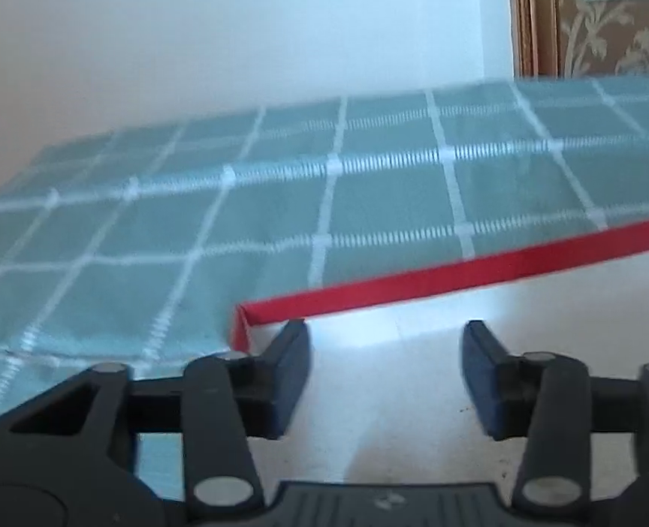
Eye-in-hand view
1. Pick the farther one: pixel (x=560, y=284) or pixel (x=171, y=306).
Pixel (x=171, y=306), I'd say.
2. What's the range from the camera to pixel (x=415, y=181)?
The camera is 40.9 cm from pixel (x=415, y=181).
3. Which has the larger distance to the camera, pixel (x=267, y=455) or pixel (x=83, y=92)?
The more distant is pixel (x=83, y=92).
4. How far does the camera sit from pixel (x=296, y=269)?
Approximately 34.0 cm.
5. Find the real distance, not the image one, between pixel (x=560, y=284) and pixel (x=267, y=455).
Just about 16.1 cm.
